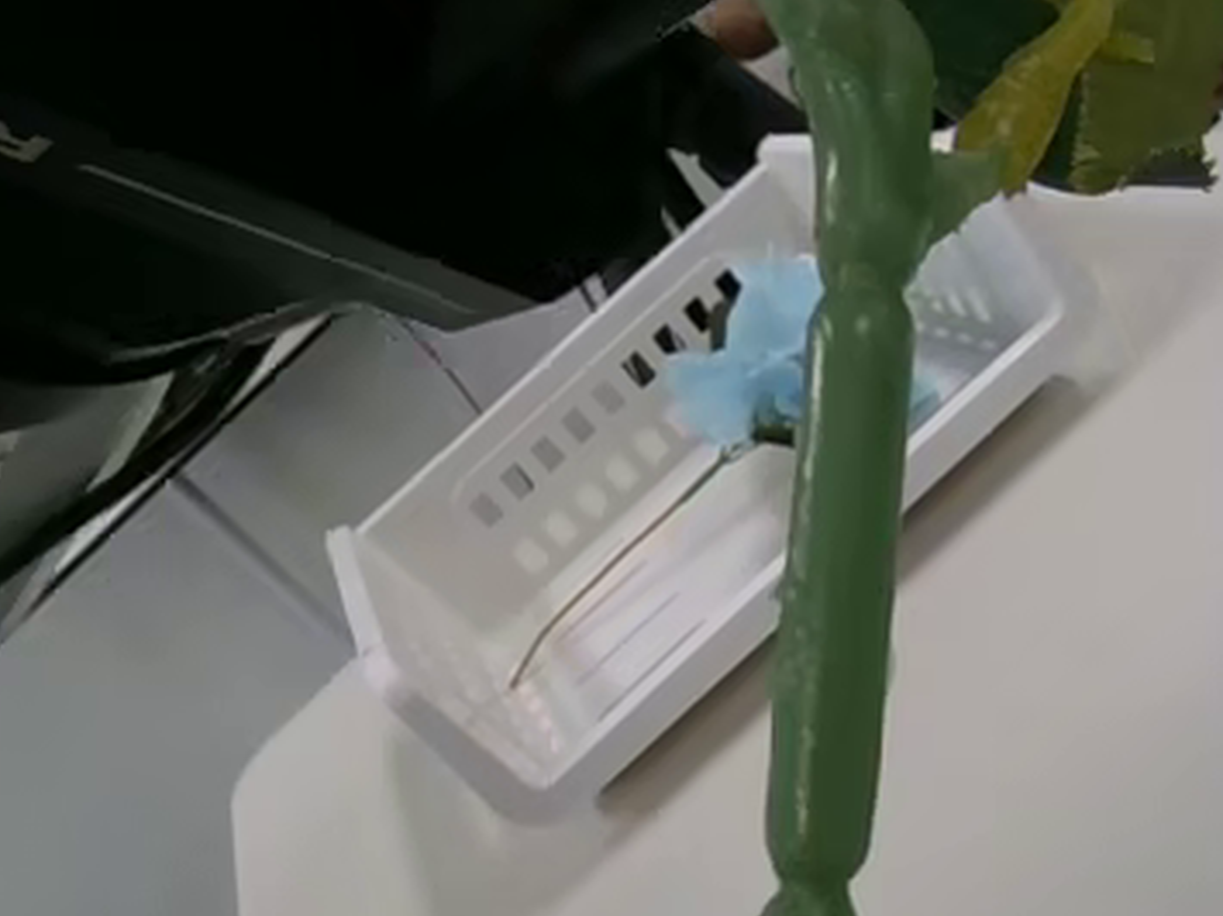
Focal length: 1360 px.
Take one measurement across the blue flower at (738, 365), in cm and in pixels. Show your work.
Physical size: about 9.9 cm
Edge pixels: (725, 449), (755, 258)
Apparent size = sqrt((755 - 725)^2 + (449 - 258)^2) = 193 px
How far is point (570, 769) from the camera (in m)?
0.597
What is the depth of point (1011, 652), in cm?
52.6
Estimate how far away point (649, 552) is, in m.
0.784
